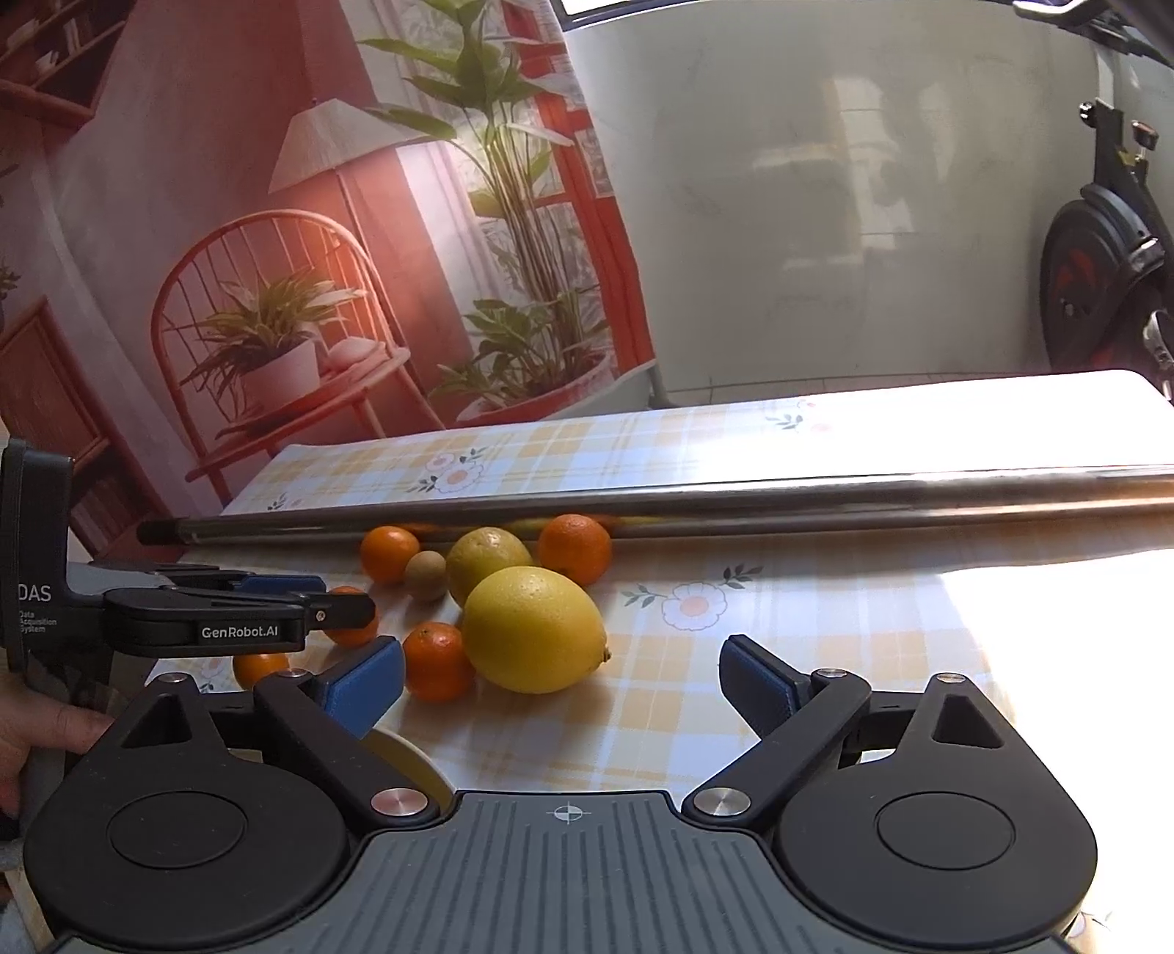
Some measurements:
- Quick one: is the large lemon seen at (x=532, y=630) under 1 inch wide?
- no
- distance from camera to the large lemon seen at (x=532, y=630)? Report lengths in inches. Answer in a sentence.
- The large lemon seen at (x=532, y=630) is at a depth of 8.4 inches.
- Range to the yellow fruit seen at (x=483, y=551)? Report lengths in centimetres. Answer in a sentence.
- From the lens, the yellow fruit seen at (x=483, y=551) is about 26.7 centimetres away.
